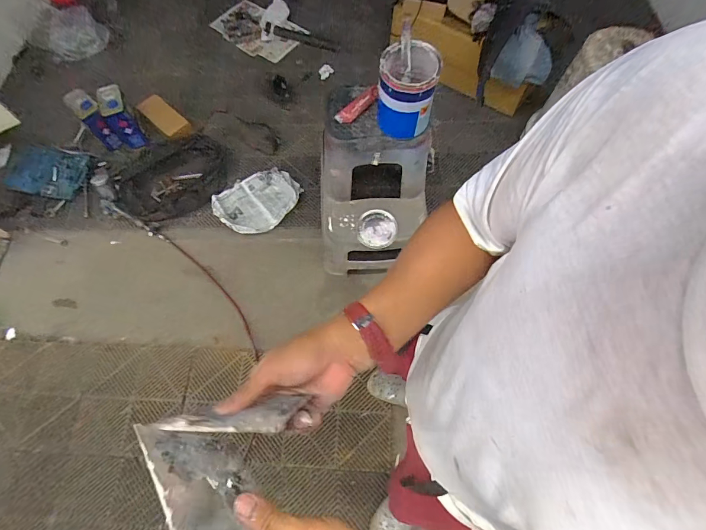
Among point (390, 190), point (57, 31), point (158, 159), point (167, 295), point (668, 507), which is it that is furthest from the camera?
point (57, 31)

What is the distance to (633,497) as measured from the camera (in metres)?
0.204

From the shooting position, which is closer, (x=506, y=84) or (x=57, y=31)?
(x=506, y=84)

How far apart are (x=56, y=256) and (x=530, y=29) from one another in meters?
2.324

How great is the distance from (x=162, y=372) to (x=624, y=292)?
63.70 inches

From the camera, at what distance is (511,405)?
0.980 ft

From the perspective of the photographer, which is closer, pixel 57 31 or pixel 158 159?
pixel 158 159

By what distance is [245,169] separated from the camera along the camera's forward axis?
5.859 feet

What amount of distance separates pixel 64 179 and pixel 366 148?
1.564 meters

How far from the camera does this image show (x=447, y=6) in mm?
1662

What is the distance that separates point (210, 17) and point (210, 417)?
2.760 meters

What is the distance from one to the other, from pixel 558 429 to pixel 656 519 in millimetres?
62

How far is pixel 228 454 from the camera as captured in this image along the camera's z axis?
1.135 feet

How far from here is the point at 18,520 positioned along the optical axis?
1240mm

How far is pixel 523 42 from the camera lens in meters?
1.646

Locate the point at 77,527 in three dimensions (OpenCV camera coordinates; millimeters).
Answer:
(-953, 907, 1253)

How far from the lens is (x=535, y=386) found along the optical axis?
0.271 m

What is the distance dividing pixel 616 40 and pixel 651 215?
5.198 ft

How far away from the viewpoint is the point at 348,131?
1168 millimetres

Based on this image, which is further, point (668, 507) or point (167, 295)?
point (167, 295)

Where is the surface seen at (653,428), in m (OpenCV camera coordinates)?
(0.155, 0.084, 0.193)

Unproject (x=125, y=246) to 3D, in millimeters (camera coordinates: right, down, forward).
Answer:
(-1038, -83, 1671)

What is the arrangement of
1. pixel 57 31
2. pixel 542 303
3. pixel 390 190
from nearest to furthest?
pixel 542 303 → pixel 390 190 → pixel 57 31
